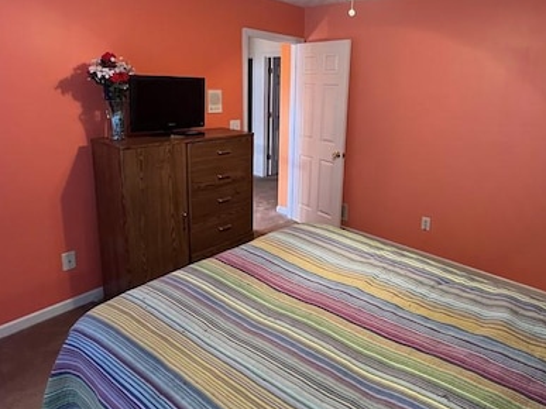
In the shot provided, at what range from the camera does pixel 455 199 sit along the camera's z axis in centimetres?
294

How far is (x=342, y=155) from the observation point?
3515 mm

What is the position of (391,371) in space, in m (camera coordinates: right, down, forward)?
(0.36, 0.49, 1.10)

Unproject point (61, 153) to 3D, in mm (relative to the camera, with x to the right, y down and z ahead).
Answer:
(-1347, -352, 2371)

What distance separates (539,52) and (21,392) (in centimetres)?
382

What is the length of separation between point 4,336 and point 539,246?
3.72m

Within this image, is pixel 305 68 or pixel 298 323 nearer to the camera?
pixel 298 323

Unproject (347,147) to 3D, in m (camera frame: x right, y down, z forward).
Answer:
(0.79, -0.61, 3.54)

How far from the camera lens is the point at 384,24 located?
2981 millimetres

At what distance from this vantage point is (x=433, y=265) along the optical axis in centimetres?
169

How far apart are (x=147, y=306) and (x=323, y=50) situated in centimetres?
295

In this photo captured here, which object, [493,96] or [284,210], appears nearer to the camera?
[493,96]

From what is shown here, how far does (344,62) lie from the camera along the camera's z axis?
10.6 ft

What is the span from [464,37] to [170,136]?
2.47 m

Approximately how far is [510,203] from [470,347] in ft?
6.58

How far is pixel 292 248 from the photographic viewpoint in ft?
6.16

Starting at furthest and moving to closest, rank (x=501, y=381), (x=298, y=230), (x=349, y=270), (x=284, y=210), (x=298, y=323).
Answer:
(x=284, y=210) > (x=298, y=230) > (x=349, y=270) > (x=298, y=323) > (x=501, y=381)

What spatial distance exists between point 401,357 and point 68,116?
2.34 metres

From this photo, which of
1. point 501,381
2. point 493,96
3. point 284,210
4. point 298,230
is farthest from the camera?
point 284,210

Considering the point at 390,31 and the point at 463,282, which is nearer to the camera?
the point at 463,282

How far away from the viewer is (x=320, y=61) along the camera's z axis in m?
3.46

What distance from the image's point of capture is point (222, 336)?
127 cm

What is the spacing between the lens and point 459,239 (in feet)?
9.85
